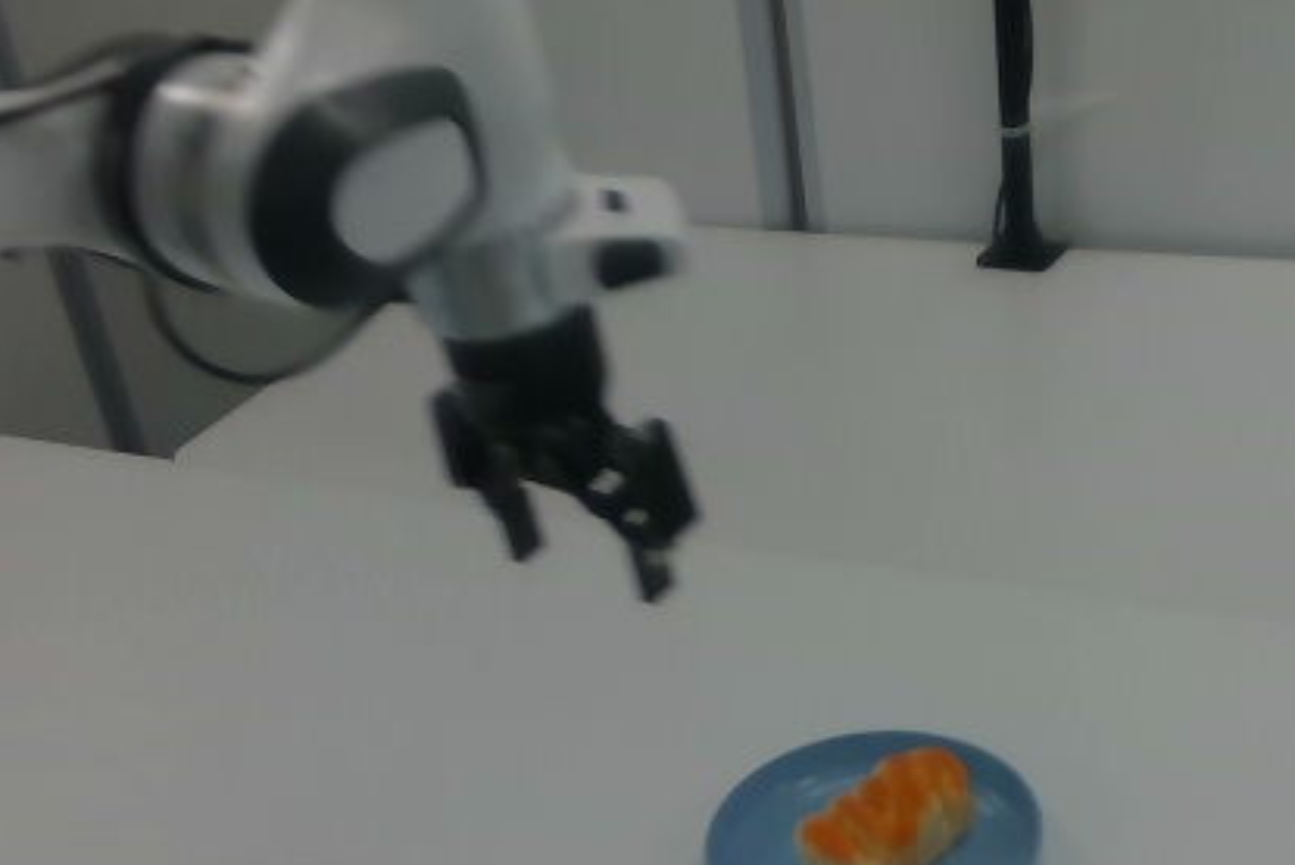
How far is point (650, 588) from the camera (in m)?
0.956
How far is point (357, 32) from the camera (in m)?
0.746
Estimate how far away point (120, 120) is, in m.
0.769
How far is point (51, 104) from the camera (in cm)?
77.0
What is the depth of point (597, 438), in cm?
90.6
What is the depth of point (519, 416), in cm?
88.8
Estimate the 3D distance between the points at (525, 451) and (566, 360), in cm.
7.4
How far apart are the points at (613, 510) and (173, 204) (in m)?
0.261
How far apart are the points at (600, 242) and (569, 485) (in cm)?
13.2
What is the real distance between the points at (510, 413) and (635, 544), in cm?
9.3
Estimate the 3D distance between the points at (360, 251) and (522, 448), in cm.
20.2
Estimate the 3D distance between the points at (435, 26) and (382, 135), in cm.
6.0
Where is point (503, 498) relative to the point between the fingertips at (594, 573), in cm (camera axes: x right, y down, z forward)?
-4.7, -3.9, -0.4
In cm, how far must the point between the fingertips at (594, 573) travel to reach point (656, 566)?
6.1
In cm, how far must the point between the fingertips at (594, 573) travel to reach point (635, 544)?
6.7
